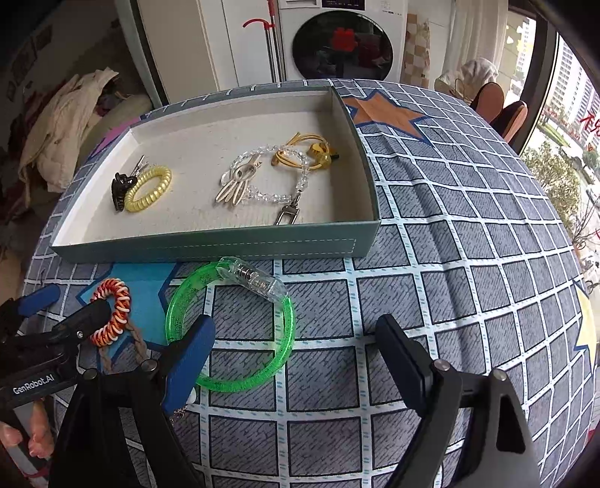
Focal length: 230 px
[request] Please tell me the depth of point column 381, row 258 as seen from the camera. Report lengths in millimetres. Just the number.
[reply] 138
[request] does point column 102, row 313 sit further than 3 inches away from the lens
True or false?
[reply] true
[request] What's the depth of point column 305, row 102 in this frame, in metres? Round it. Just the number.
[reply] 0.23
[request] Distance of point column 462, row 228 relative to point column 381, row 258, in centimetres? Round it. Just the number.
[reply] 8
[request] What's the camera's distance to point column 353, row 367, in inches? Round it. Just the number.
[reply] 4
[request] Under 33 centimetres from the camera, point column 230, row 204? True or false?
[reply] true
